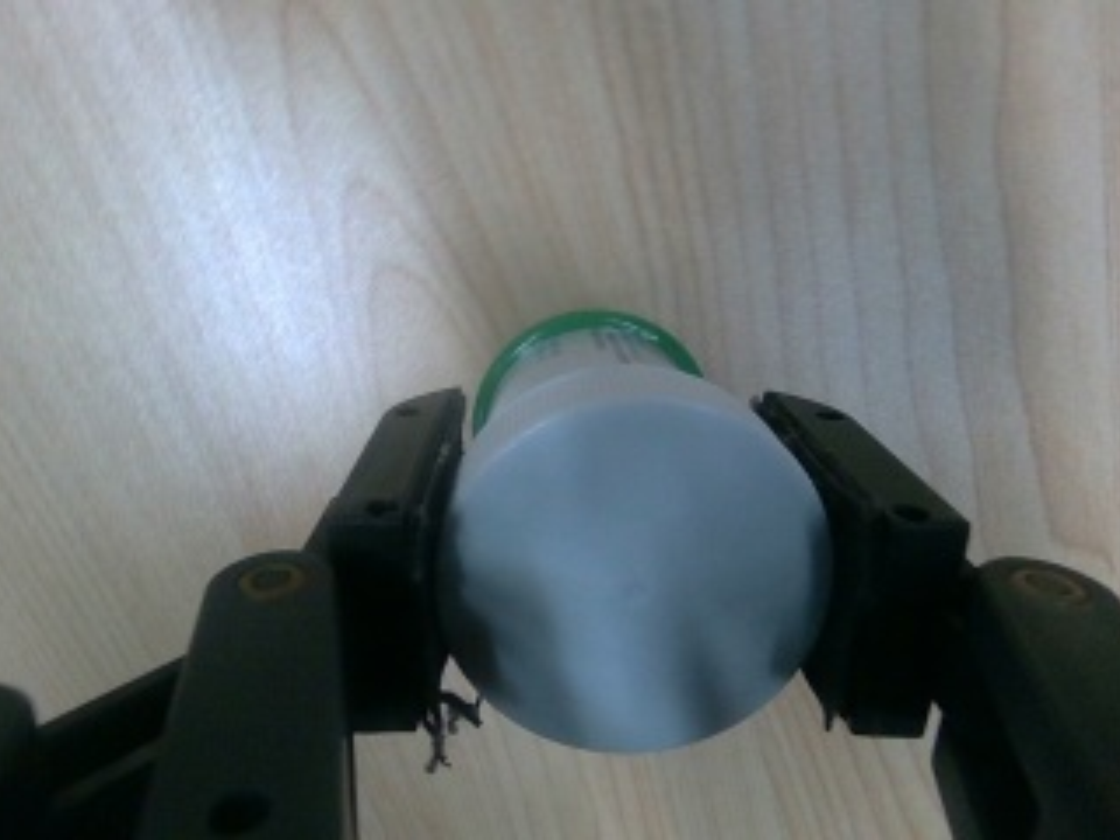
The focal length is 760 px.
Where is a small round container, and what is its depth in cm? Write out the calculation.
Location: (635, 558)
Edges: (456, 492), (826, 587)
Size in pixels = sqrt((826 - 456)^2 + (587 - 492)^2) = 382 px
Actual size ≈ 4.0 cm
Depth = focal length * actual size / size in pixels = 760 * 4.0 / 382 = 8.0 cm
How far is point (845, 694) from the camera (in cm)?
7.8
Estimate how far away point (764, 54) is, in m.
0.129
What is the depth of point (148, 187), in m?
0.129
